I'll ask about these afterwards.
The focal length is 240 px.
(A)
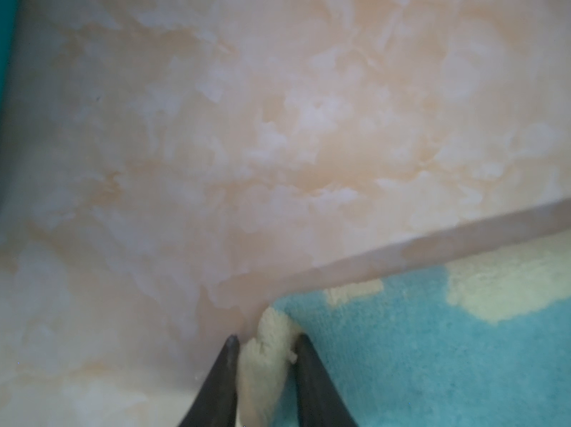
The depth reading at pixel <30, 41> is 0.089 m.
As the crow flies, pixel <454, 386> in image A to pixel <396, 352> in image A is 0.024 m.
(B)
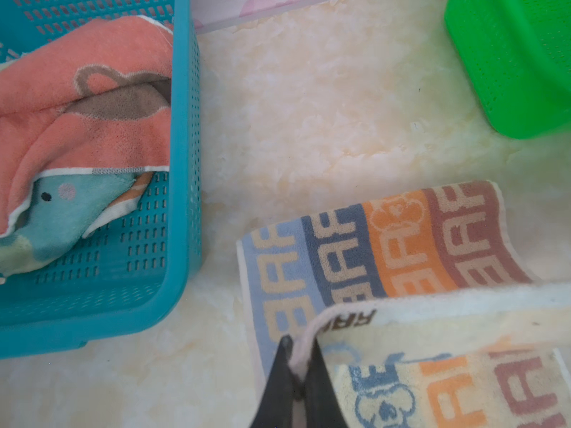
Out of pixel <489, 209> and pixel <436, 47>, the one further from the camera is pixel <436, 47>.
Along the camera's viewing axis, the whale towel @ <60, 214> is 0.248 m out.
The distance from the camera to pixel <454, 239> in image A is 0.097 m.
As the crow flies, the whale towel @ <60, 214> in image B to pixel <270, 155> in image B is 0.216 m.
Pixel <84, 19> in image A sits 0.089 m from the camera.
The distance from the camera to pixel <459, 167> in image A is 0.095 m.
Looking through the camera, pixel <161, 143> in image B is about 0.259 m away.
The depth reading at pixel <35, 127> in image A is 0.091 m.
